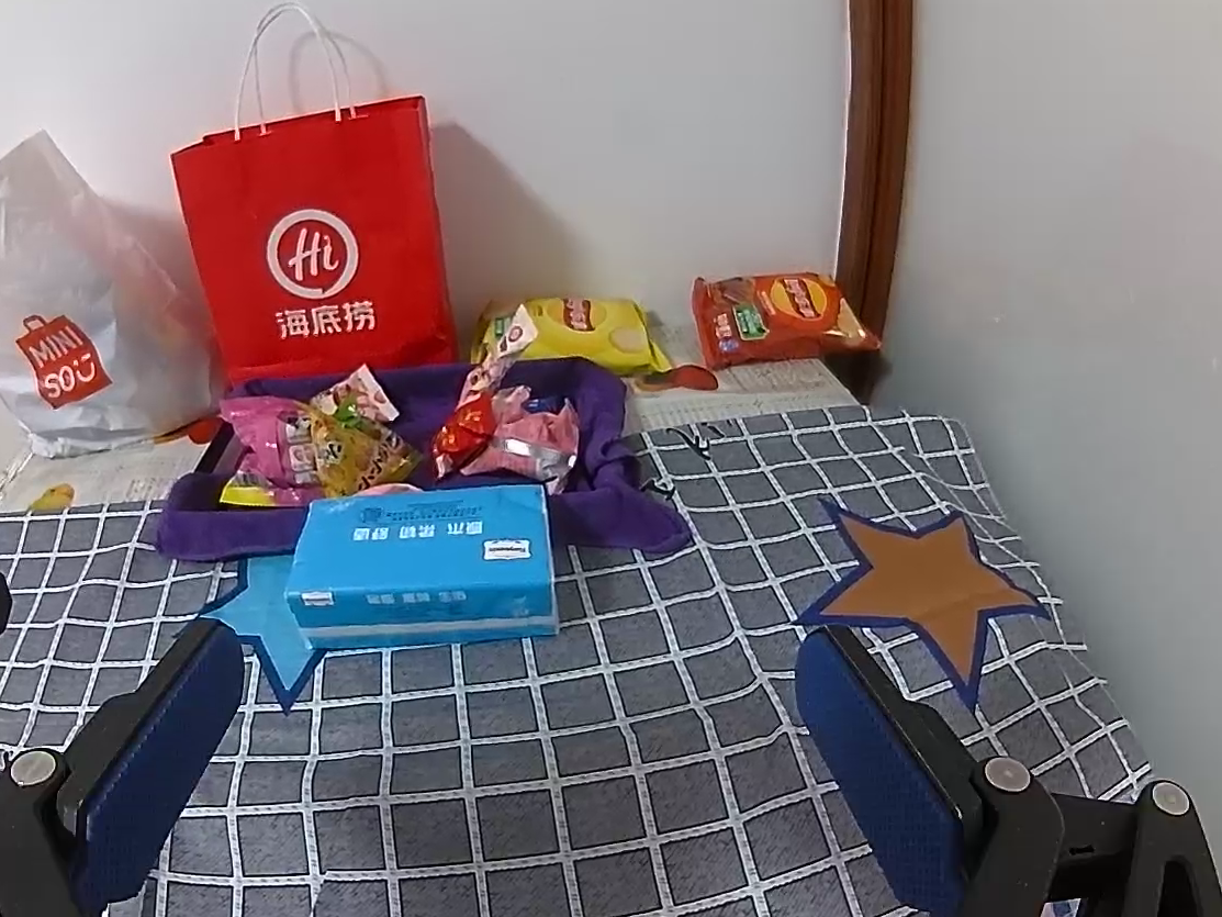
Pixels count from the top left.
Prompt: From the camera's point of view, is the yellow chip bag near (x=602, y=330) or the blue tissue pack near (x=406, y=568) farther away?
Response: The yellow chip bag.

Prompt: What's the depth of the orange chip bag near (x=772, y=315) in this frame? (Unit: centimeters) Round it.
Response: About 67 cm.

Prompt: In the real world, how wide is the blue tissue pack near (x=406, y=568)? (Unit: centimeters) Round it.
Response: About 9 cm.

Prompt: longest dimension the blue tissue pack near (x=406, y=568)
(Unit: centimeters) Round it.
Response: About 15 cm.

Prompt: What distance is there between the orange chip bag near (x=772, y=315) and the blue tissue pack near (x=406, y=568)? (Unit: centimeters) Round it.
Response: About 48 cm.

